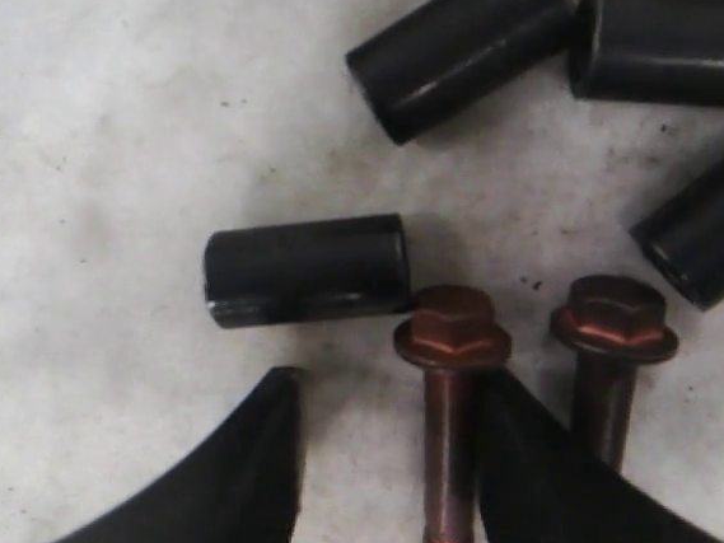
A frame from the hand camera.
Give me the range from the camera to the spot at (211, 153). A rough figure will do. Its depth is about 0.12 m.
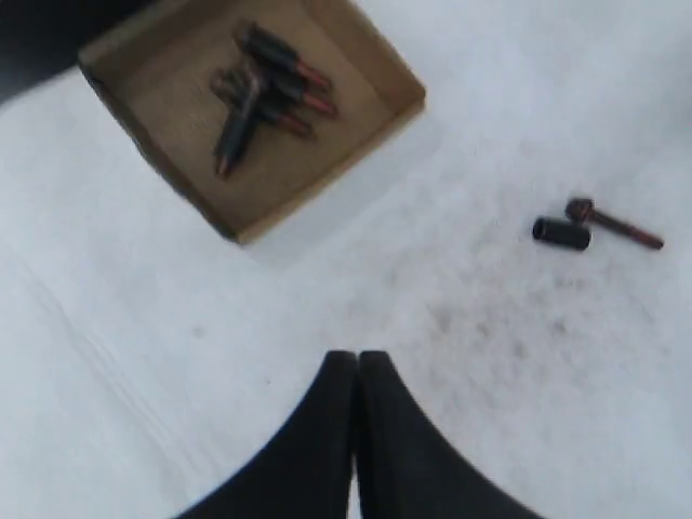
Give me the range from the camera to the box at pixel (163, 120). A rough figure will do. Its depth is about 0.36 m.
